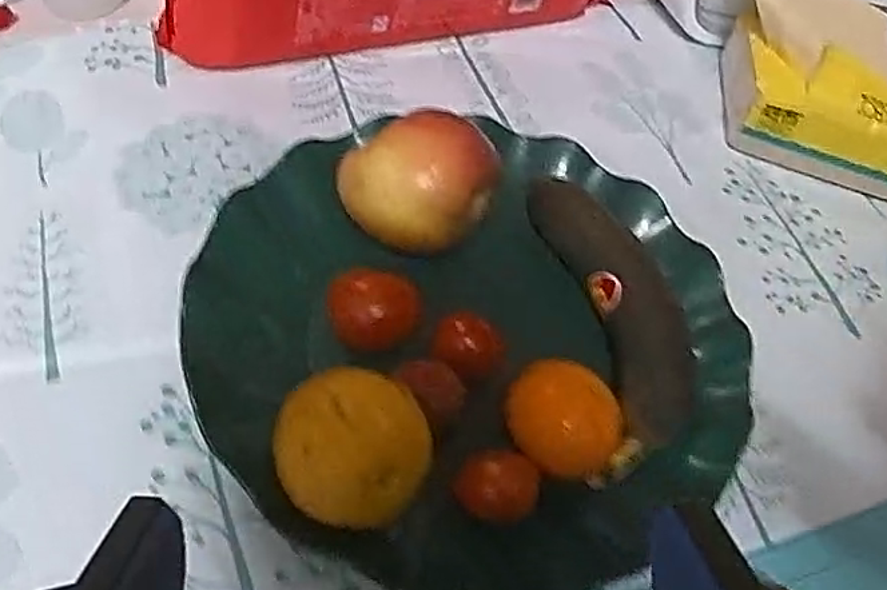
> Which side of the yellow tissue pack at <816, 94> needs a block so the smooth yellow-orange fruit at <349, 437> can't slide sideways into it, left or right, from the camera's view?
left
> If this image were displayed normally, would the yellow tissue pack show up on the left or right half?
right
